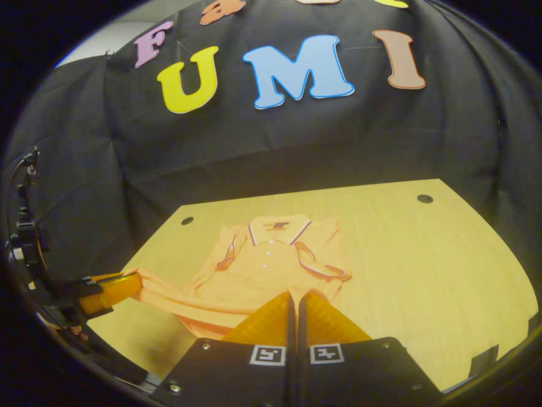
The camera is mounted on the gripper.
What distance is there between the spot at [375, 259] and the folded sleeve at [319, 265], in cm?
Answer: Roughly 12.0 cm.
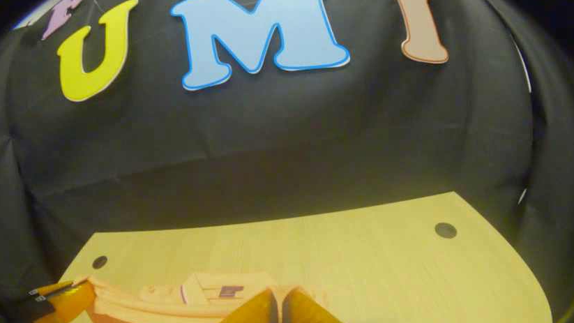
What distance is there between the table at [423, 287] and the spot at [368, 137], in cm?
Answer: Roughly 35.9 cm.
